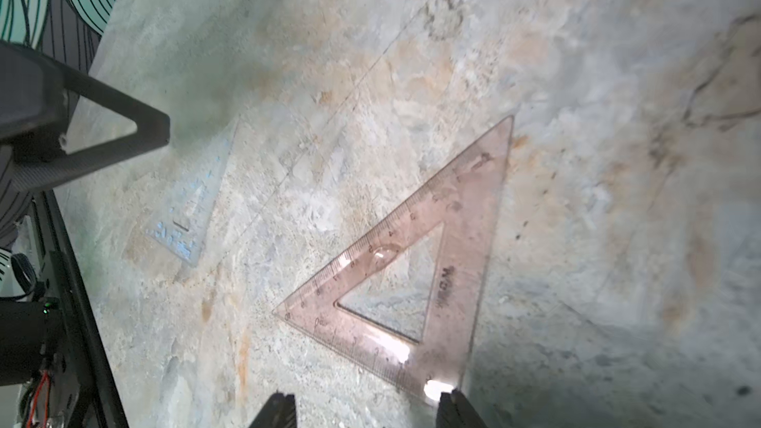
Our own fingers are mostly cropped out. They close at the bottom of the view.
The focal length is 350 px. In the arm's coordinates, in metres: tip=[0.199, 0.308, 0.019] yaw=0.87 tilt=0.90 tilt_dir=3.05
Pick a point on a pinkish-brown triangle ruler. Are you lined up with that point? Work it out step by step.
Pinkish-brown triangle ruler: at (455, 200)
Spot straight below the gripper: (395, 396)
Error right in the image ≈ 0.023 m
Error up in the image ≈ 0.057 m
Image right, in the arm's axes = (cos(yaw), sin(yaw)) = (cos(0.87), sin(0.87)) = (0.645, 0.764)
Image up, in the arm's axes = (-sin(yaw), cos(yaw)) = (-0.764, 0.645)
Move = error right × image right + error up × image up = 0.023 × (0.645, 0.764) + 0.057 × (-0.764, 0.645) = (-0.029, 0.054) m
Goal = tip + move = (0.199, 0.308) + (-0.029, 0.054) = (0.170, 0.362) m
Length of the move = √((-0.029)² + 0.054²) = 0.061 m
Lined up (within 0.02 m)? 0.061 ≥ 0.02, so no
